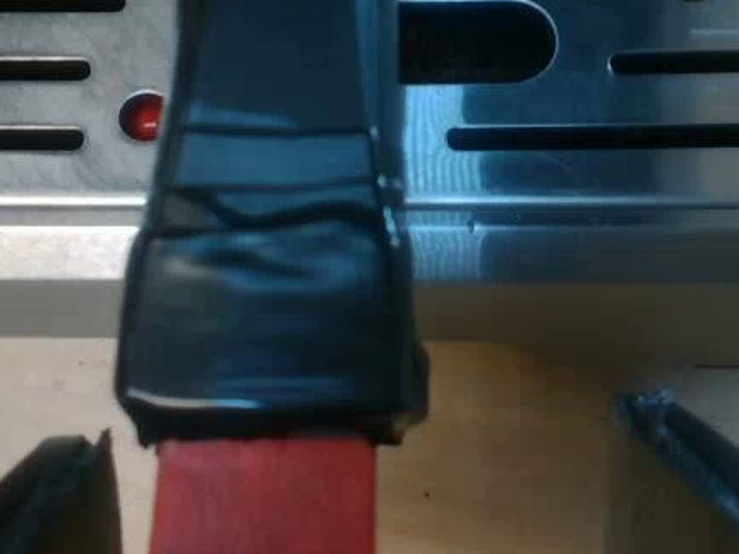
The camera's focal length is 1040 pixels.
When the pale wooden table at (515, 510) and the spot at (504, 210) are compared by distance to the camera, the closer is the spot at (504, 210).
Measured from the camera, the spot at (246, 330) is 3.5 inches away.
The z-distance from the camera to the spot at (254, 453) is 3.5 inches.
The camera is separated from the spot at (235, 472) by 3.5 inches.
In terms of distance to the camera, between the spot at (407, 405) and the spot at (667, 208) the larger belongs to the spot at (667, 208).
